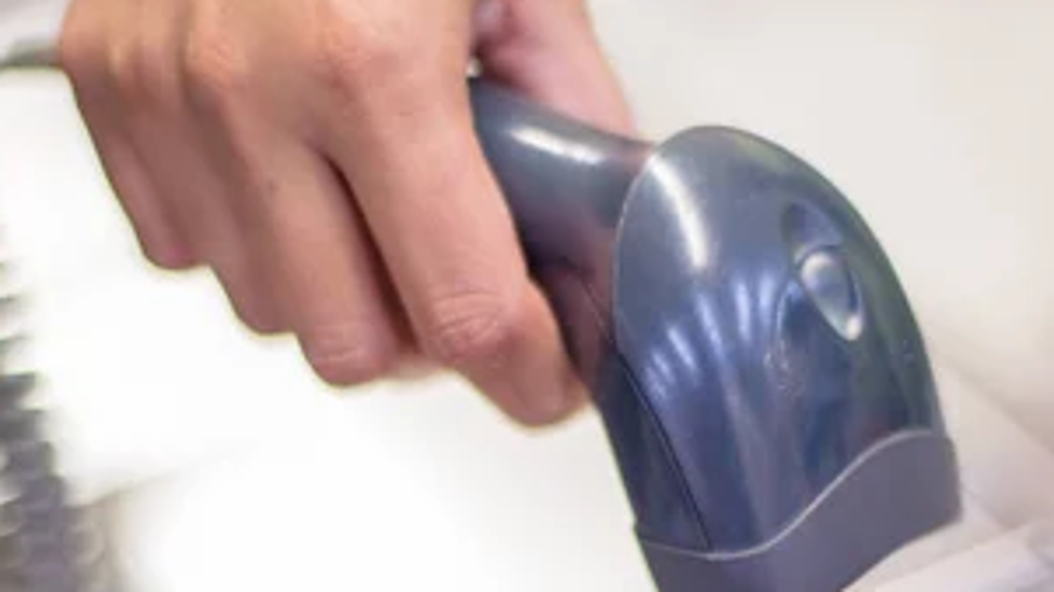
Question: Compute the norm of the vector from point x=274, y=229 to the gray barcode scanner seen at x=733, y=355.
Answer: 8.5cm

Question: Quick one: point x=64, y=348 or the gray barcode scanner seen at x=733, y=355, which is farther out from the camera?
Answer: point x=64, y=348

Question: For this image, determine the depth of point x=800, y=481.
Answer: 58.1cm

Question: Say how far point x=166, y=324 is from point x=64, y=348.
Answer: 2.8cm

